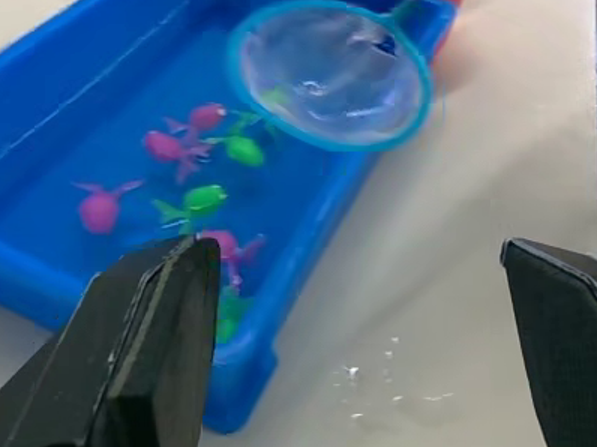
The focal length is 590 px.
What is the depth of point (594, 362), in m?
0.068
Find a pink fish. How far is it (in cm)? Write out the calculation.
Pixel: (98, 209)
Edges: (108, 191), (110, 232)
Size in the image = sqrt((110 - 108)**2 + (232 - 191)**2) = 41 px
True size ~ 2.2 cm
Depth = focal length * true size / size in the image = 590 * 2.2 / 41 = 31.7 cm
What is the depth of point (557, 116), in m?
0.463
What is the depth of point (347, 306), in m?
0.319
